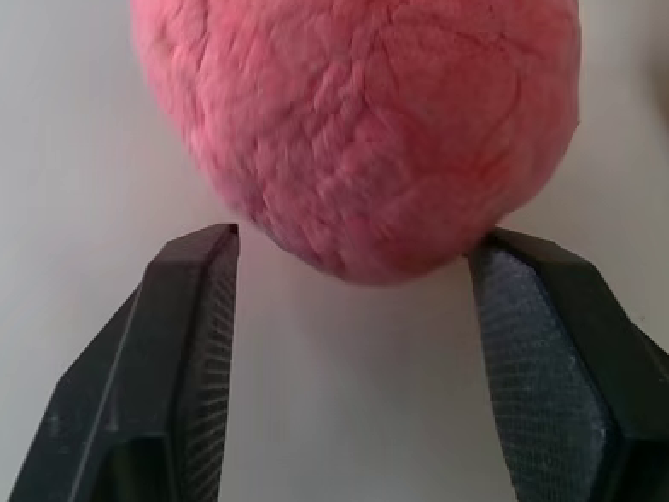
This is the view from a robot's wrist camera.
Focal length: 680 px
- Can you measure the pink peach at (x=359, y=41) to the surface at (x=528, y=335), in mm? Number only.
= 39
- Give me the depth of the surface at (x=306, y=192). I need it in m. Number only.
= 0.081
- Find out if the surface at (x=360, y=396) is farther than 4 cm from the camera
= Yes
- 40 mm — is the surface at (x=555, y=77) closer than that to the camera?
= No
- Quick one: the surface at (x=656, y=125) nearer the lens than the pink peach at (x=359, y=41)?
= No
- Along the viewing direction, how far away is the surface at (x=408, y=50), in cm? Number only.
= 7.5
